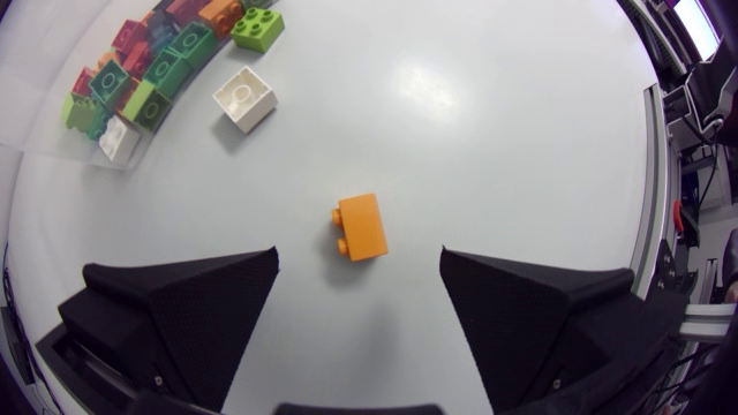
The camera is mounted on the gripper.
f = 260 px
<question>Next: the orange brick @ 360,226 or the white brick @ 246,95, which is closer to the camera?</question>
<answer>the orange brick</answer>
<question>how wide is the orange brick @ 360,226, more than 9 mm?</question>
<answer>yes</answer>
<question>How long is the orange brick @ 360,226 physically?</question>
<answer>32 mm</answer>
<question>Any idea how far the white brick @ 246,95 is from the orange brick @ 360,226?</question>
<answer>111 mm</answer>
